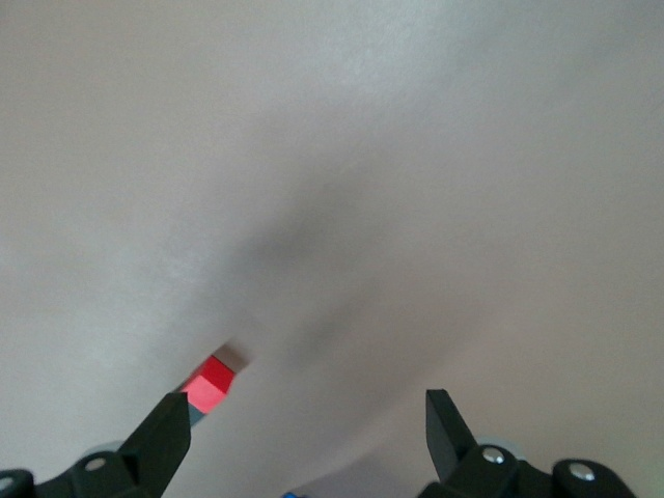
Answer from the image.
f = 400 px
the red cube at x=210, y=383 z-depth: 15.7 inches.
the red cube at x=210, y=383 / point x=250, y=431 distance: 4.2 inches.
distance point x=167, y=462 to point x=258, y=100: 11.4 inches.
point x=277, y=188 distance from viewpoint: 14.5 inches.
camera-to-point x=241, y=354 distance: 17.0 inches.
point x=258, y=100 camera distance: 13.5 inches.
